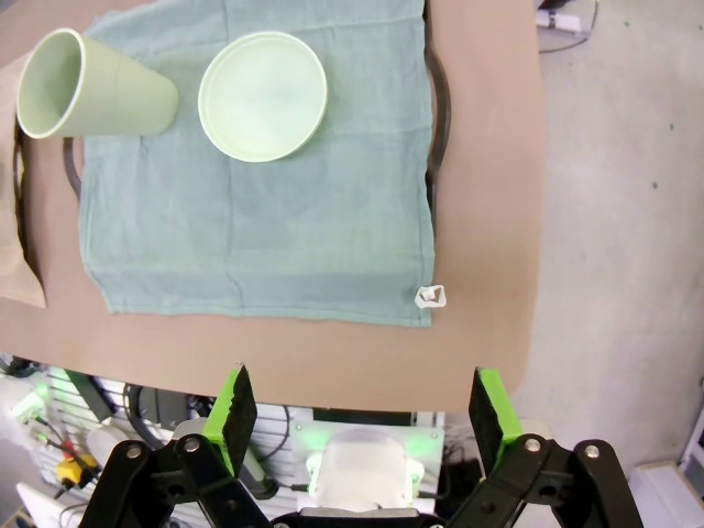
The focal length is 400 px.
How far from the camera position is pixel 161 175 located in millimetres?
385

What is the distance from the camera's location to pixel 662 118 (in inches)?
42.27

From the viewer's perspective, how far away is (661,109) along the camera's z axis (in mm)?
1067

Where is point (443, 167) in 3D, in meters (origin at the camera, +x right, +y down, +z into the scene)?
(0.084, -0.096, 0.356)

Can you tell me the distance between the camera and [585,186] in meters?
1.184

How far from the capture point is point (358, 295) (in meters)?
0.391

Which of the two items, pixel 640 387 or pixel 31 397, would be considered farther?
pixel 640 387

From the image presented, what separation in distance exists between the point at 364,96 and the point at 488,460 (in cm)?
32.2

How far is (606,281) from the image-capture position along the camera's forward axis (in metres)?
1.242

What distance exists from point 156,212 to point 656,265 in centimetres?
156.8

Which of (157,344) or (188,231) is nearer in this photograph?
(188,231)

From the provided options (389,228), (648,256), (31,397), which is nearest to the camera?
(389,228)

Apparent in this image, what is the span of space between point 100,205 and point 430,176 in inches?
14.31

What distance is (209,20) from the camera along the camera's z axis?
0.335 metres

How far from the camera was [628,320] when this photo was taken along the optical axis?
4.131ft

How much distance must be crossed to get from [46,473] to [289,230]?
1.056 m

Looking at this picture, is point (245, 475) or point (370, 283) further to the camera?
point (245, 475)

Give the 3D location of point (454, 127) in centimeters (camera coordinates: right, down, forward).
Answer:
(9.4, -13.3, 34.6)

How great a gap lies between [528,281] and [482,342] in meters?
0.078

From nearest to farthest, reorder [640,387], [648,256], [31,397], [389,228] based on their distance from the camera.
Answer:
[389,228]
[31,397]
[648,256]
[640,387]

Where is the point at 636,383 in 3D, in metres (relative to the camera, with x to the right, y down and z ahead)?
(1.159, 0.460, 1.304)

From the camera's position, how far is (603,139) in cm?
113.8

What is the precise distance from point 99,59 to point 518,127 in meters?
0.365
